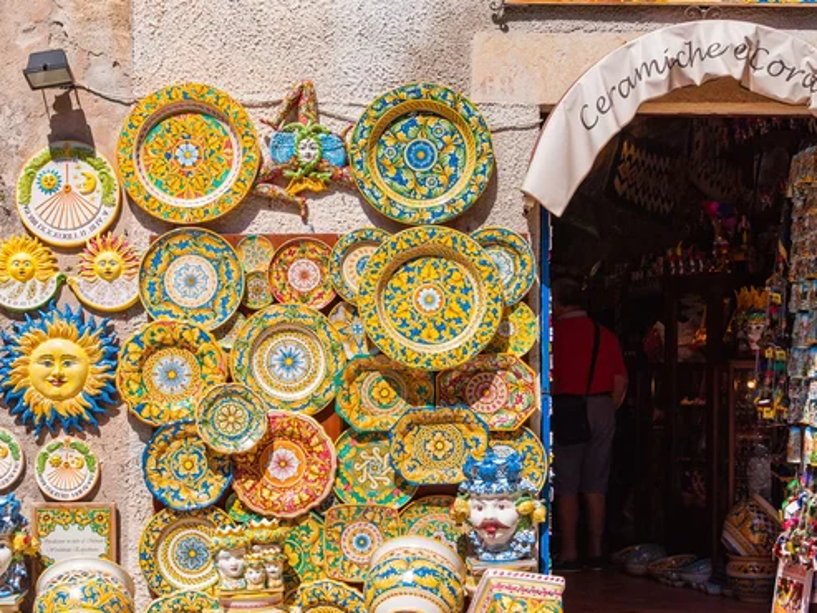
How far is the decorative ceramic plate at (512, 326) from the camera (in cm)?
528.9
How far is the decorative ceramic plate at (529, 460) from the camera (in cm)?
526.2
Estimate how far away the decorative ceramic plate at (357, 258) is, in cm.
524.6
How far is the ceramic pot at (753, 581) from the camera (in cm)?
661.3
